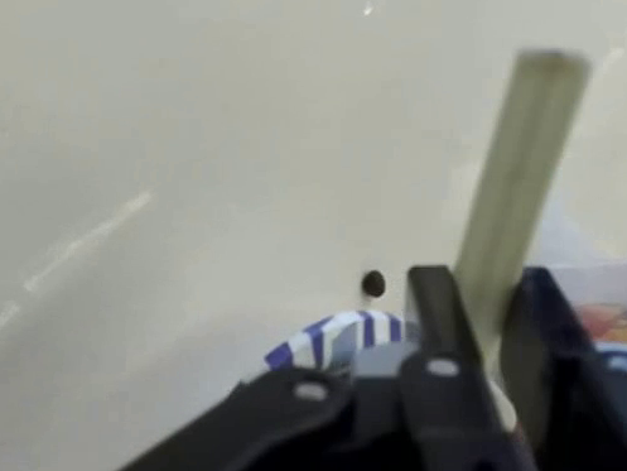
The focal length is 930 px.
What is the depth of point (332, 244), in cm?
26.6
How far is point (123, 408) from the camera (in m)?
0.21
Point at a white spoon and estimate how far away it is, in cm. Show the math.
Location: (522, 167)
Endpoints: (475, 188), (542, 210)
Size in pixels = sqrt((542 - 475)^2 + (210 - 188)^2) = 71 px
Real size: about 1.2 cm
Depth = focal length * real size / size in pixels = 930 * 1.2 / 71 = 15.7 cm
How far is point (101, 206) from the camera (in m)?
0.20
